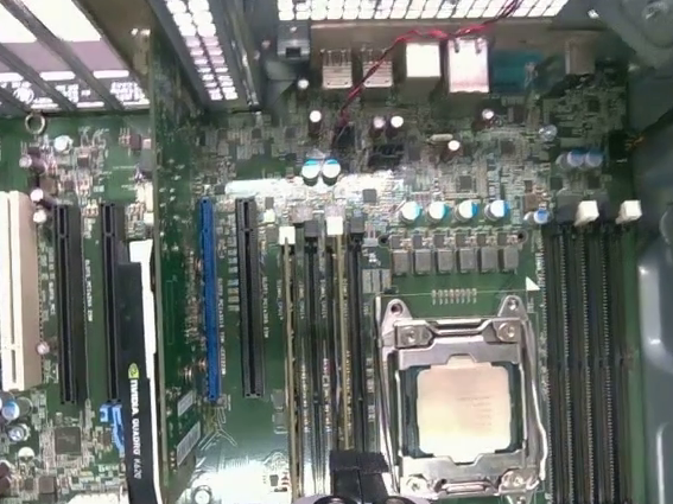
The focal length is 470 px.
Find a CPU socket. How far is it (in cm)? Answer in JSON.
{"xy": [463, 433], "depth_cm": 21.6}
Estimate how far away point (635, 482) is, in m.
0.223
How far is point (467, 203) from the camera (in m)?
0.217
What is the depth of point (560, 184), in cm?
22.5
